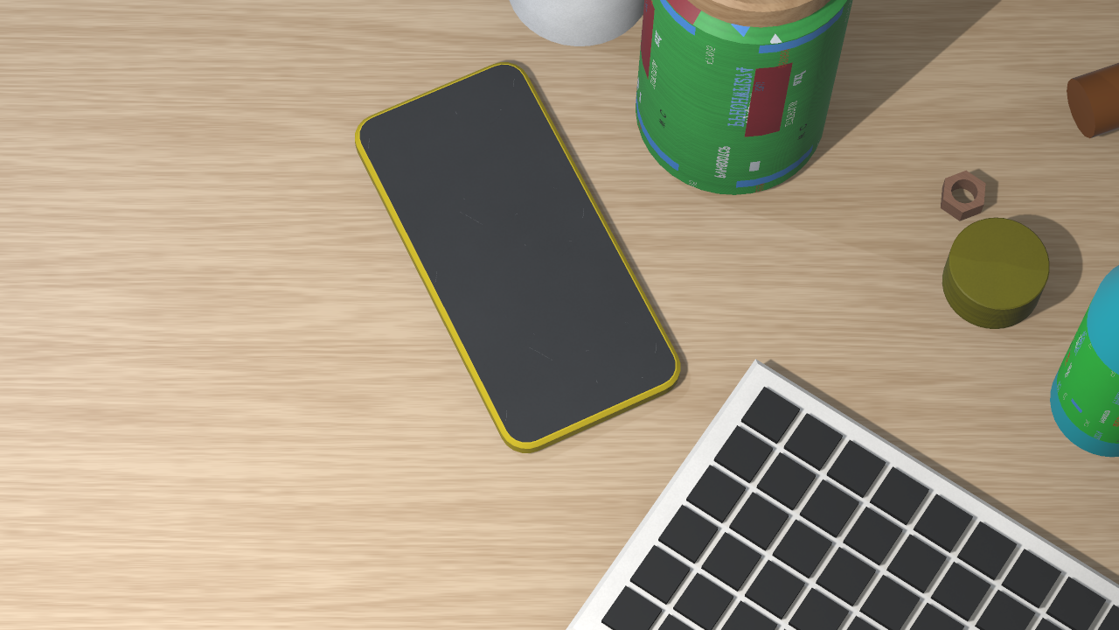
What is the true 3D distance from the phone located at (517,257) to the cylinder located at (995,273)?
That's roughly 7.3 inches.

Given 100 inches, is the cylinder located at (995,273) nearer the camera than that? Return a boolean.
True

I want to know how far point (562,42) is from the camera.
Its depth is about 44.4 inches.

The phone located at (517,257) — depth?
The camera is 42.7 inches from the phone located at (517,257).

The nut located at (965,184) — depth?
Around 43.4 inches.

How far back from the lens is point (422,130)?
I'd say 43.5 inches.

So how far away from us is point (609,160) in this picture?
Looks like 43.7 inches.

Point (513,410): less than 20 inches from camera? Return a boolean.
False

